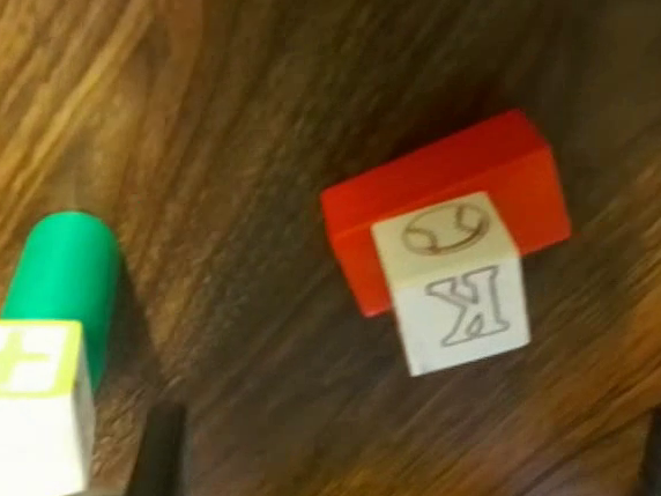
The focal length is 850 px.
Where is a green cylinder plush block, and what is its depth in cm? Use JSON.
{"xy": [66, 276], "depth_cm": 22.1}
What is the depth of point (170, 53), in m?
0.222
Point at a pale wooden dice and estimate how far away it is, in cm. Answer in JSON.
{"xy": [9, 398], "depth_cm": 17.6}
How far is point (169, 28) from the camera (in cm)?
21.8
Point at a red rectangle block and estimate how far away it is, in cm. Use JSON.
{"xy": [492, 158], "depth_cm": 21.9}
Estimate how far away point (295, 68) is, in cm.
22.6
